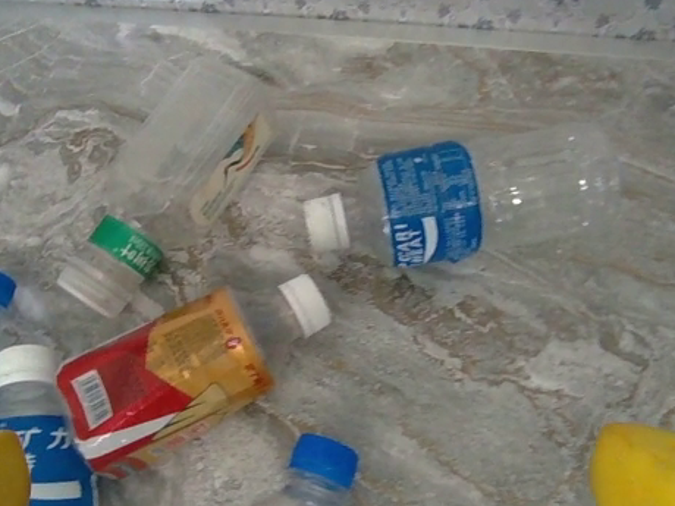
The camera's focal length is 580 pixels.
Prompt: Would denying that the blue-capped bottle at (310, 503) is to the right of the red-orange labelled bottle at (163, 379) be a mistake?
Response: Yes.

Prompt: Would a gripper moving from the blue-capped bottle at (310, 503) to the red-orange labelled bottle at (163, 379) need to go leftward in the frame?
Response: Yes.

